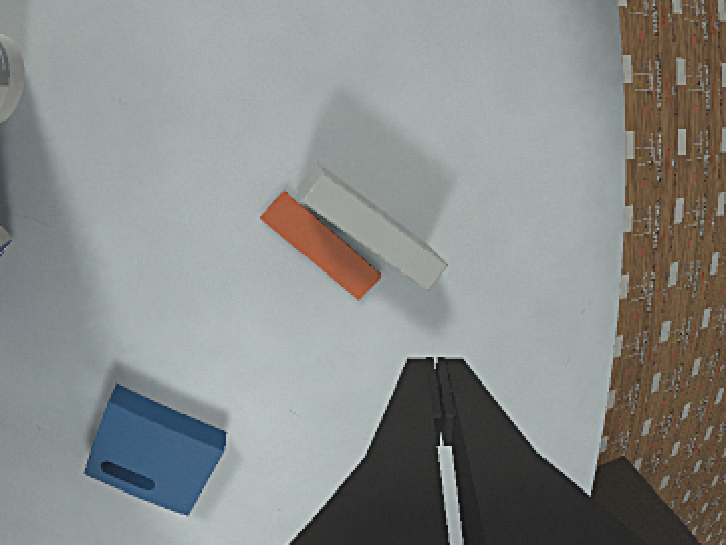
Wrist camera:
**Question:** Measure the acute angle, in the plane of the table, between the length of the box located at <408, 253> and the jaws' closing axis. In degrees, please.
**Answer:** around 39 deg

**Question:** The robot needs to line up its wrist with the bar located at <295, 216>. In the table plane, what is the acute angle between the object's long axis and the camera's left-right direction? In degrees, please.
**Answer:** around 44 deg

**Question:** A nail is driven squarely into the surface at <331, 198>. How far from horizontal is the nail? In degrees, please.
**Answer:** around 90 deg

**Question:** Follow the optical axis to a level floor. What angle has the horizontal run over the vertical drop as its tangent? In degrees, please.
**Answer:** around 22 deg

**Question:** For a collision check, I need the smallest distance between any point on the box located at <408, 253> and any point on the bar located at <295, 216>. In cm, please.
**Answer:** around 0.5 cm

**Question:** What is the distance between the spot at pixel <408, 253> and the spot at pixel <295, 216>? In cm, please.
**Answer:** around 5.4 cm

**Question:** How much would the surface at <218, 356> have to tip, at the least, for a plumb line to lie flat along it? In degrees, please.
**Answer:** around 90 deg

